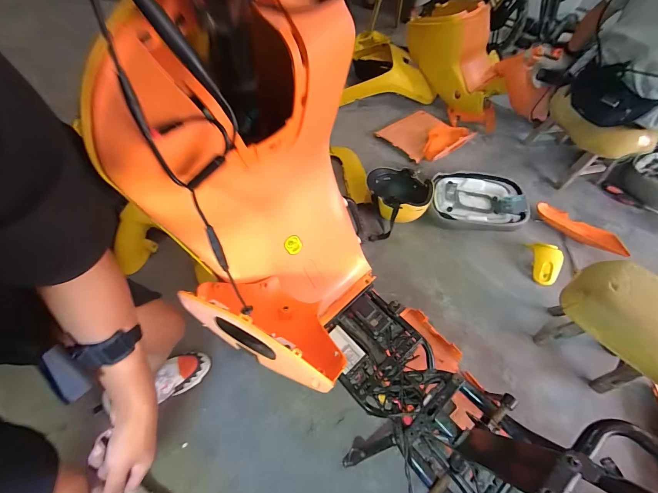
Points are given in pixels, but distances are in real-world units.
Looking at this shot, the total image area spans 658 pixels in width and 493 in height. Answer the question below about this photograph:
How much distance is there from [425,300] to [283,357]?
734 millimetres

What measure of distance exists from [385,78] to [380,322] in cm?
126.6

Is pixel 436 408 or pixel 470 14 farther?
pixel 470 14

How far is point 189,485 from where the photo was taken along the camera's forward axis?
2.549 feet

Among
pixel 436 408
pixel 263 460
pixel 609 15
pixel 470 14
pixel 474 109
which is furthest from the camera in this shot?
pixel 474 109

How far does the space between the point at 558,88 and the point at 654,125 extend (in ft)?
1.259

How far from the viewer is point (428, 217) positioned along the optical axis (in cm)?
118.9

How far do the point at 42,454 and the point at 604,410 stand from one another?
1251mm

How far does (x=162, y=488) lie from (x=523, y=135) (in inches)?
78.31

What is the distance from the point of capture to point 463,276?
3.636 ft

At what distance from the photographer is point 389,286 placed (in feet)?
3.630

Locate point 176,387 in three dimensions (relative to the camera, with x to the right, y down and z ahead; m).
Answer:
(-0.428, 0.396, 0.863)

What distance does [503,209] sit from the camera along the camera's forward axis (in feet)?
3.989

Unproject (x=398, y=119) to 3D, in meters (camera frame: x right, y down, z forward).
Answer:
(0.355, -0.653, 1.582)

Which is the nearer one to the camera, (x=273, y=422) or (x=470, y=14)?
(x=273, y=422)

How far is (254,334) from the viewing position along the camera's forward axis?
456 millimetres

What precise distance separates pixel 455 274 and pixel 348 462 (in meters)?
0.684

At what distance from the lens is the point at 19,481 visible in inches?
15.09

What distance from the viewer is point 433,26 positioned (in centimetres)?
143.7

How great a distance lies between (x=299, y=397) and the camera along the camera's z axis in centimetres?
88.7

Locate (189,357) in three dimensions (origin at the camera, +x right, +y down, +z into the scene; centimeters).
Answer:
(-40.2, 32.0, 88.6)

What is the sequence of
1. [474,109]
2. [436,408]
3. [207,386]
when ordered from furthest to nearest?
[474,109] → [207,386] → [436,408]

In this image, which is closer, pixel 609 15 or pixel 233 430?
pixel 233 430
